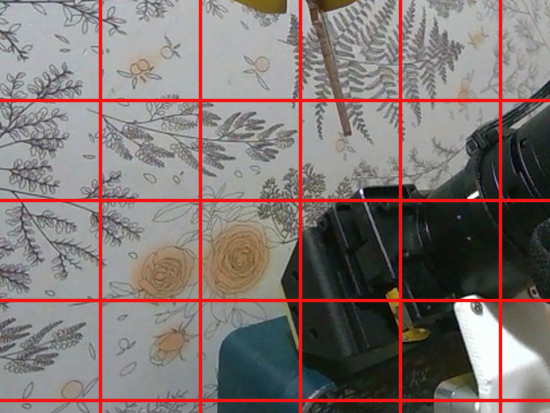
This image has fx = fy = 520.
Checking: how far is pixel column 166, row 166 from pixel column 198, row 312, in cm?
Around 8.0 centimeters.
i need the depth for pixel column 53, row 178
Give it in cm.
21.7 centimeters or so.
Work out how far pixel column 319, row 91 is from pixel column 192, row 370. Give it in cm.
~16.7 centimeters
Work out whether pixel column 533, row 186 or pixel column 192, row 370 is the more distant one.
Pixel column 192, row 370 is the farther one.
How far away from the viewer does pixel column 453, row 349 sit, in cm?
Depth: 25.7 centimeters.
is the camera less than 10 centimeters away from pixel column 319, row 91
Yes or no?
No.
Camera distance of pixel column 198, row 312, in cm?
It's 27.4 centimeters away.
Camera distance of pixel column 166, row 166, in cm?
24.5 centimeters from the camera.
